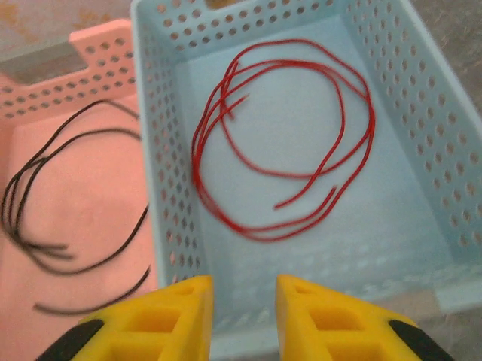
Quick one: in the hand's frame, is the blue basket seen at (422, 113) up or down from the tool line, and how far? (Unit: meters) 0.020 metres up
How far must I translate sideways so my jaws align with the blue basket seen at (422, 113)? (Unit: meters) 0.133 metres to the right
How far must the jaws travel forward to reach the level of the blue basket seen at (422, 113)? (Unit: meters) Roughly 0.149 metres
